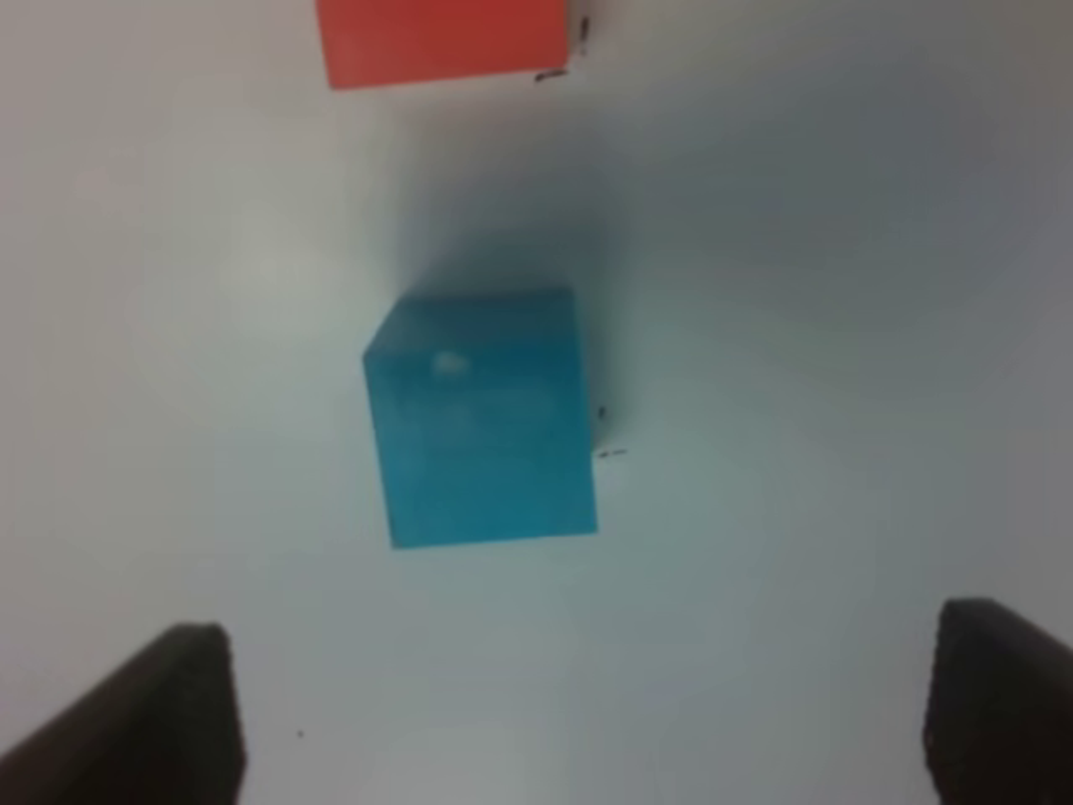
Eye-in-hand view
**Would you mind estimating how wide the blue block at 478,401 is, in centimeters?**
4 centimeters.

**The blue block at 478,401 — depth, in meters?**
0.19 meters.

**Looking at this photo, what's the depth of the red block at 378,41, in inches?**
7 inches.

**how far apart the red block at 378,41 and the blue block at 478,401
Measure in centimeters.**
6 centimeters.

